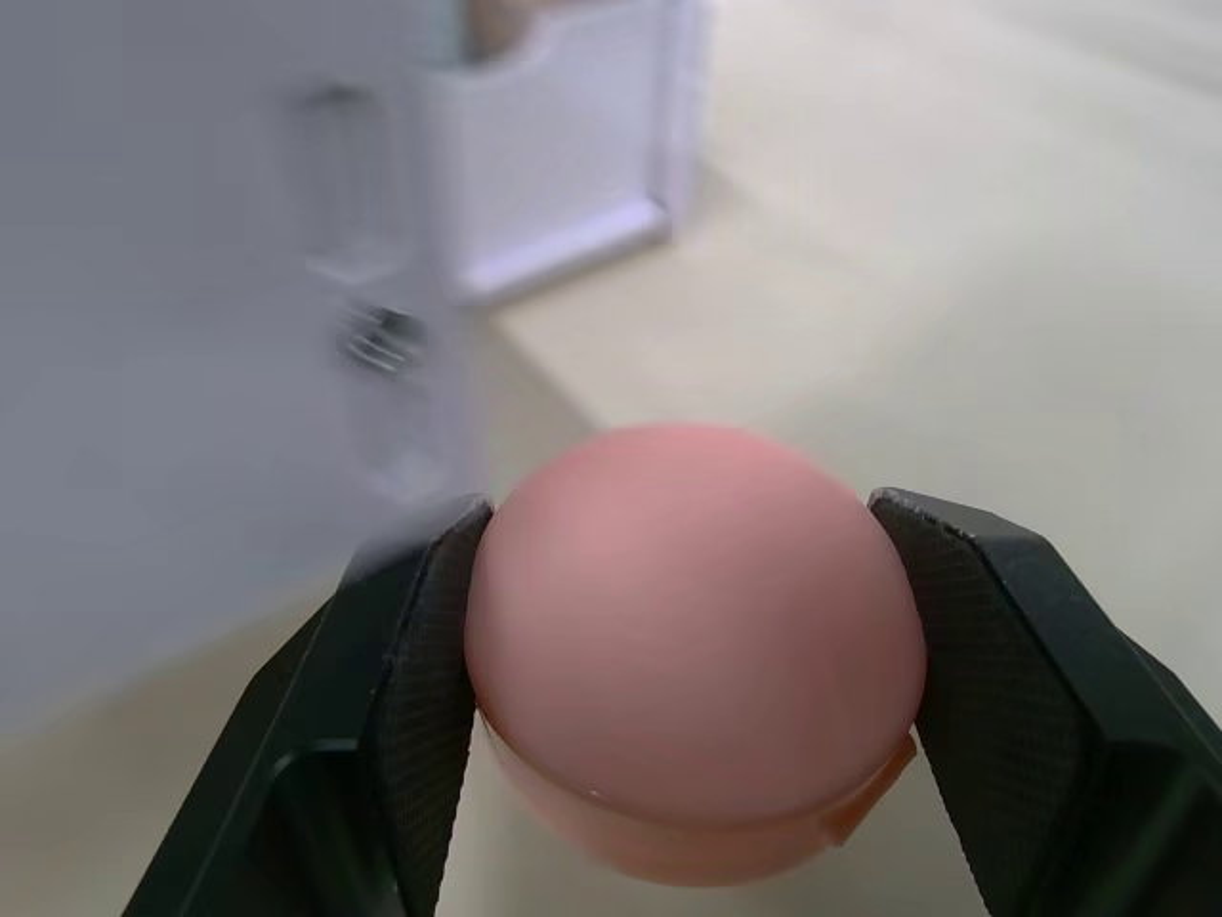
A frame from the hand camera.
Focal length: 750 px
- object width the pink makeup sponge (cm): 4.8
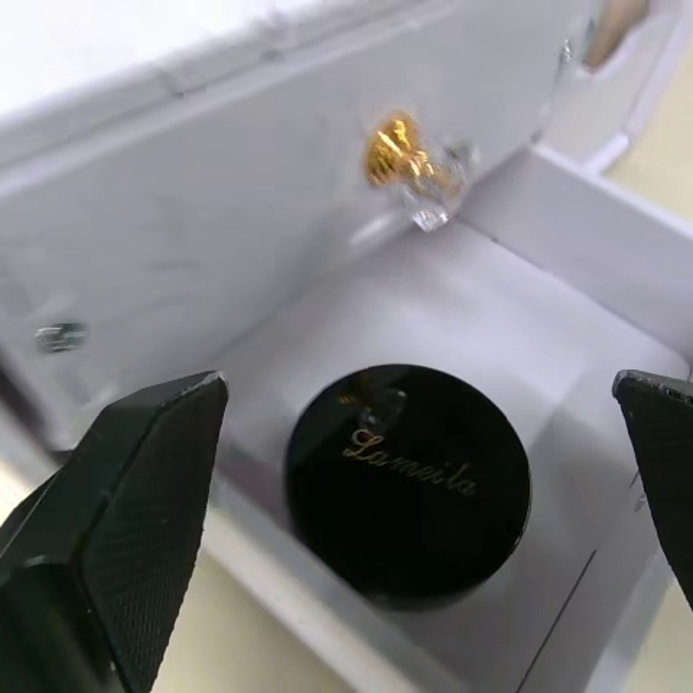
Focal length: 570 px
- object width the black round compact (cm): 4.2
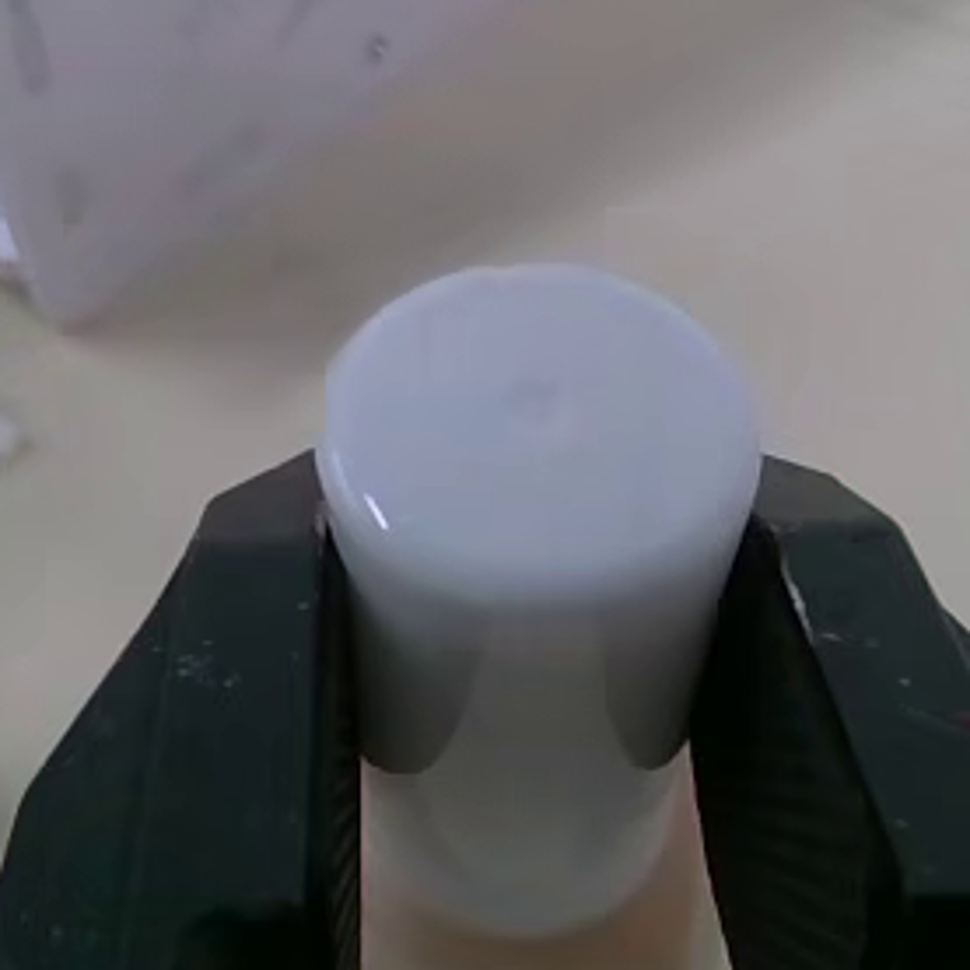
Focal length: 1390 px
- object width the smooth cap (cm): 2.2
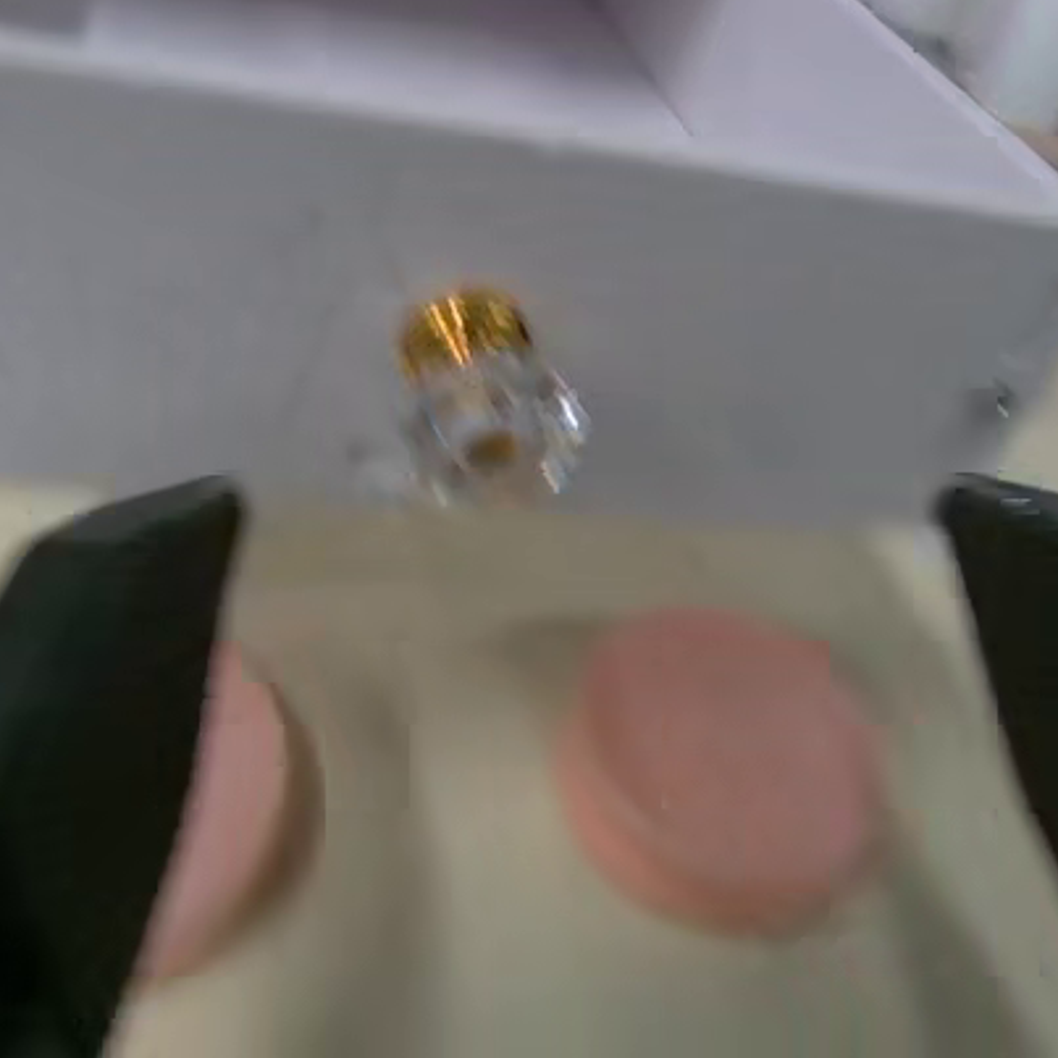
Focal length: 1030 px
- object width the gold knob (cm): 1.6
